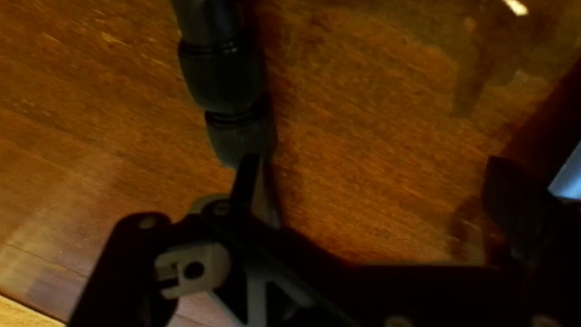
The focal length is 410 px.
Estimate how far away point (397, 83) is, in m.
0.182
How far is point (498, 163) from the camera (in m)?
0.150
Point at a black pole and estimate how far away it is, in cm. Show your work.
Location: (218, 52)
Endpoints: (178, 47), (247, 28)
Size in the image = sqrt((247 - 178)**2 + (47 - 28)**2) = 72 px
Real size ~ 2.9 cm
Distance = focal length * real size / size in the image = 410 * 2.9 / 72 = 16.5 cm
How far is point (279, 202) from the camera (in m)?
0.252
